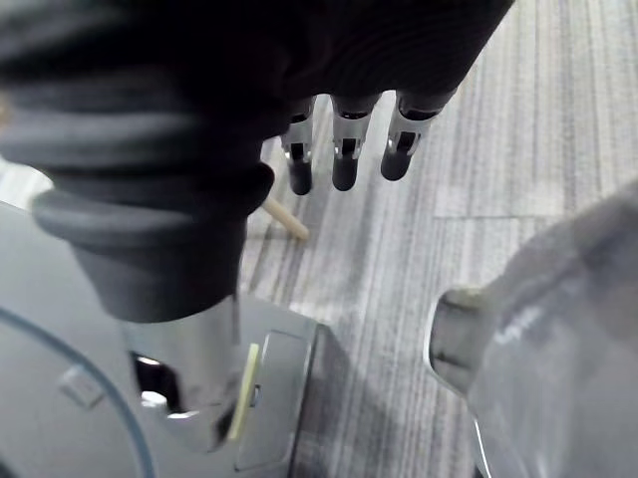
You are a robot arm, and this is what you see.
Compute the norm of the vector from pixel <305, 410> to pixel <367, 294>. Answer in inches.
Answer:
Around 7.2 in.
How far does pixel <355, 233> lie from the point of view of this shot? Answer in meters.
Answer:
Estimated at 0.485 m.
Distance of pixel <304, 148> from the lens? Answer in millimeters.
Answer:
Roughly 127 mm from the viewpoint.
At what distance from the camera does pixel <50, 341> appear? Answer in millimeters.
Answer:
Somewhere near 180 mm.
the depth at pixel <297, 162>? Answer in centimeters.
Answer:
13.3 cm from the camera.
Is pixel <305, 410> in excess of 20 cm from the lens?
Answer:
Yes.
